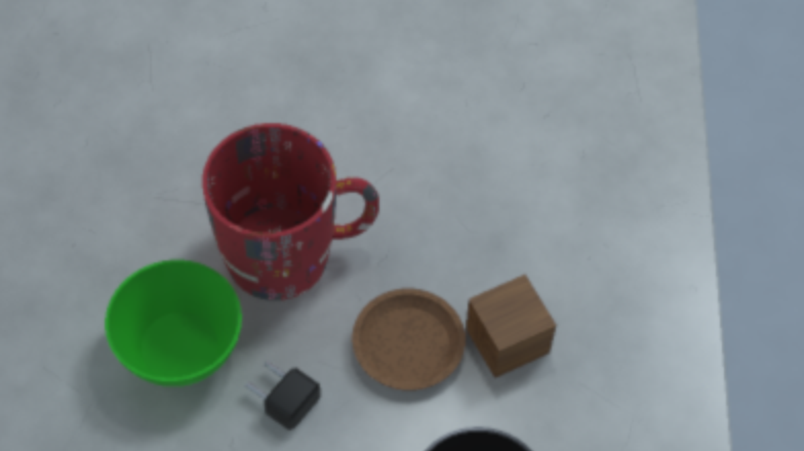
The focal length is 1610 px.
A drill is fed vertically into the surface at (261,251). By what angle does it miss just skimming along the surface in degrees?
2
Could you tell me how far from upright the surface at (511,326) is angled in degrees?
90
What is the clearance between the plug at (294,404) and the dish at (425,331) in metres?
0.030
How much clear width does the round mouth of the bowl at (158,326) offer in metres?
0.082
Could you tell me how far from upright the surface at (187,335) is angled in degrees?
90
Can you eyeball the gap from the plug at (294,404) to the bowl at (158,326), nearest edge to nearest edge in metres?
0.020
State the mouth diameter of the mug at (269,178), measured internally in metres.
0.078
